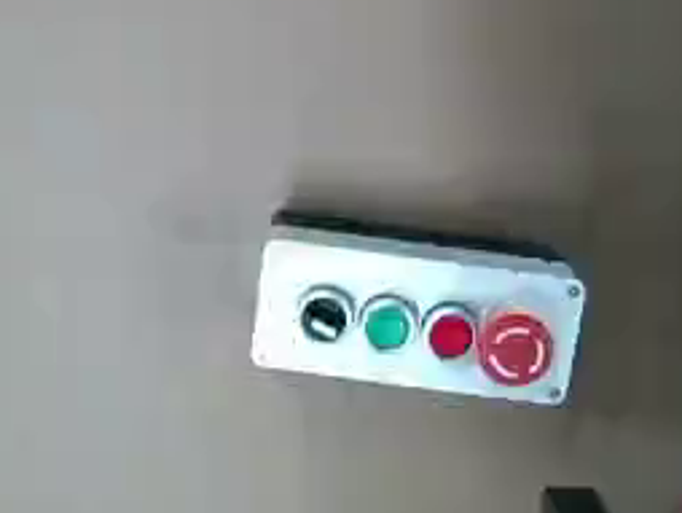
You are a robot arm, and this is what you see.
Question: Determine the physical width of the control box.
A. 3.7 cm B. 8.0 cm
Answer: B.

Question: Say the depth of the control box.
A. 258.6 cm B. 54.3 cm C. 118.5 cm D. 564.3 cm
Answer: B.

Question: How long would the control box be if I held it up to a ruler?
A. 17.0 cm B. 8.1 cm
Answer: A.

